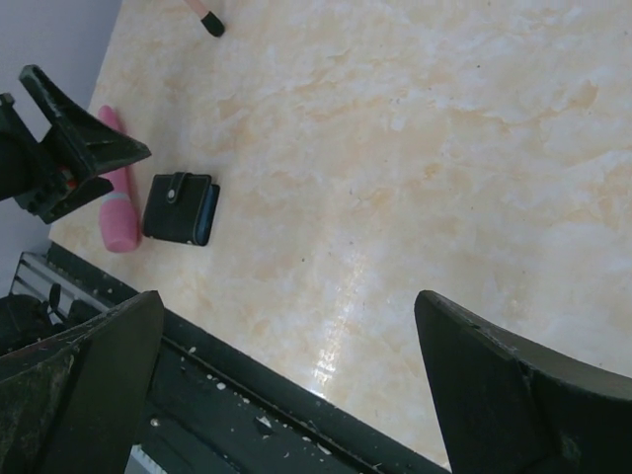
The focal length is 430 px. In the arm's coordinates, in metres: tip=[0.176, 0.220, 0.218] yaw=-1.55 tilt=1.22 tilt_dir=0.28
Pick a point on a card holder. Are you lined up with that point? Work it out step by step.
Card holder: at (184, 193)
Spot straight below the gripper: (450, 331)
Error right in the picture ≈ -0.276 m
Error up in the picture ≈ 0.161 m
Picture right, in the arm's axes = (cos(yaw), sin(yaw)) = (cos(-1.55), sin(-1.55)) = (0.021, -1.000)
Picture up, in the arm's axes = (-sin(yaw), cos(yaw)) = (1.000, 0.021)
Move = error right × picture right + error up × picture up = -0.276 × (0.021, -1.000) + 0.161 × (1.000, 0.021) = (0.155, 0.279) m
Goal = tip + move = (0.176, 0.220) + (0.155, 0.279) = (0.331, 0.499) m
Distance to move = √(0.155² + 0.279²) = 0.319 m
Lined up (within 0.02 m)? 0.319 ≥ 0.02, so no
